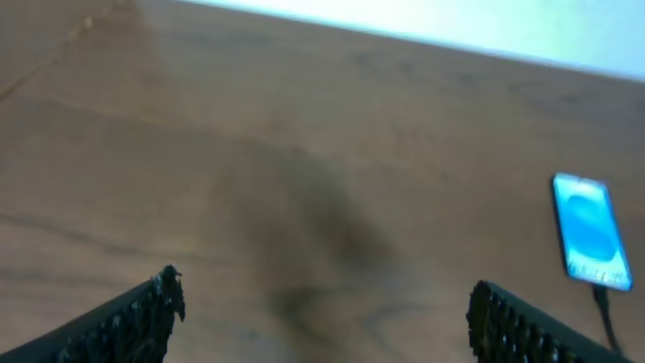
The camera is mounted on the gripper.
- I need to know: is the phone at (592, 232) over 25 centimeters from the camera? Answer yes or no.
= yes
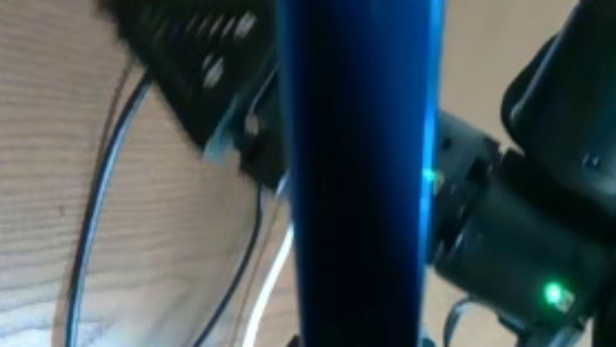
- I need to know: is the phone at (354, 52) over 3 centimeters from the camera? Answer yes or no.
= yes
